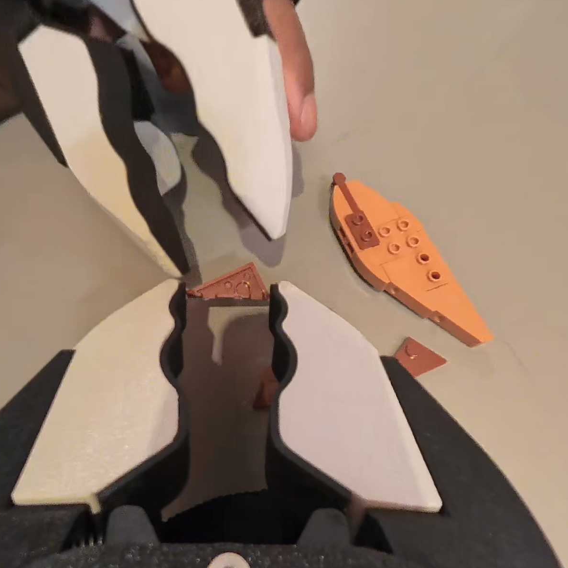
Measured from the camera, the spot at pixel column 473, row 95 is 19.3 centimeters away.
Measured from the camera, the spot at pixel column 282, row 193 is 12.4 centimeters away.
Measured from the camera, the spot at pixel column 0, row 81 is 21.4 centimeters away.
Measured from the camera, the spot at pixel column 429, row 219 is 17.5 centimeters away.
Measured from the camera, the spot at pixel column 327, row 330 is 10.5 centimeters away.
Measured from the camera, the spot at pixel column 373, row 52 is 21.0 centimeters away.
